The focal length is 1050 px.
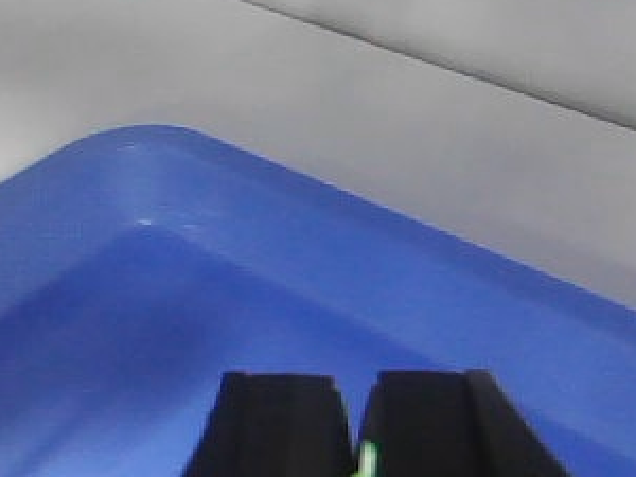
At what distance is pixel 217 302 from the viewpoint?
1.118 feet

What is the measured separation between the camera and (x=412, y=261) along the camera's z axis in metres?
0.313

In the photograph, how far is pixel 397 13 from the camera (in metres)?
0.478

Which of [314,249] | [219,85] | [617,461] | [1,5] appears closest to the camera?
[617,461]

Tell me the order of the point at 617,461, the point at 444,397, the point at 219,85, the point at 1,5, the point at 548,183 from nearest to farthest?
the point at 444,397, the point at 617,461, the point at 548,183, the point at 219,85, the point at 1,5

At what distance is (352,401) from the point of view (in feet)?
1.001

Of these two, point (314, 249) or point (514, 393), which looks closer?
point (514, 393)

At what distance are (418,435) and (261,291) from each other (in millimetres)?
239

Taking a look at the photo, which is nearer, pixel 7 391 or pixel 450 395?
pixel 450 395

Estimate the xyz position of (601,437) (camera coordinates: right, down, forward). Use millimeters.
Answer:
(77, 54, 286)

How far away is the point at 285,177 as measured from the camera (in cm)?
34.6

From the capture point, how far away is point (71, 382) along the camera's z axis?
31.7cm

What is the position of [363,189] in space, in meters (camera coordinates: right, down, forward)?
(0.017, -0.018, 0.394)

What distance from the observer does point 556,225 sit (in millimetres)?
370

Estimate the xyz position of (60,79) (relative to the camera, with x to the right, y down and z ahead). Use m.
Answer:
(-0.117, -0.073, 0.477)

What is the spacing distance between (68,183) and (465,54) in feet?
0.644

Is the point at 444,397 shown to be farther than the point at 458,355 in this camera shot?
No

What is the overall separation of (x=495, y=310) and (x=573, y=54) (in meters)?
0.170

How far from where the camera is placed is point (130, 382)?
1.035 ft

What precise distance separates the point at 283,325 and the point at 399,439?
0.741 ft

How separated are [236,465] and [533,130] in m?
0.341

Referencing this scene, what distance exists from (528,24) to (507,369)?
18.7 centimetres

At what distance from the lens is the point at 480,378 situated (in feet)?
0.378
